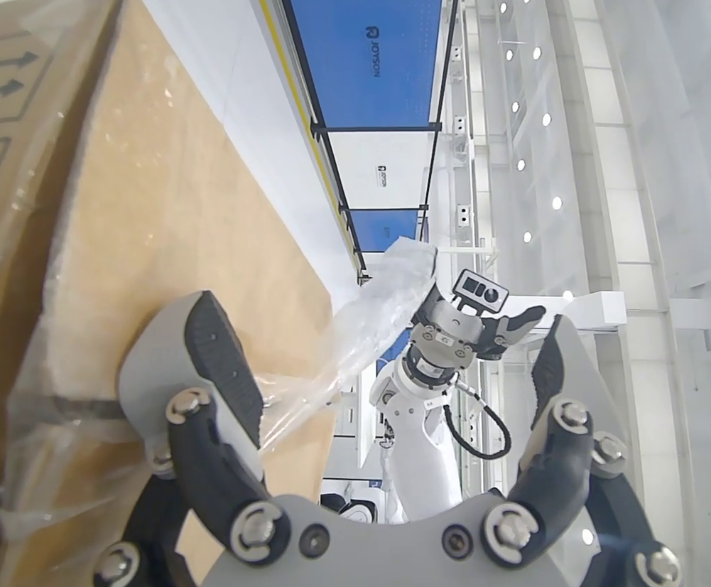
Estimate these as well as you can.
depth gap the spot at pixel (342, 226) vs the spot at pixel (443, 63):
2.3 m
how much farther the spot at pixel (301, 166) is than the spot at pixel (165, 374):
2.9 m
camera range to the spot at pixel (305, 122):
3.0 m
Distance (the spot at pixel (305, 122), the spot at pixel (443, 63)):
1.2 m
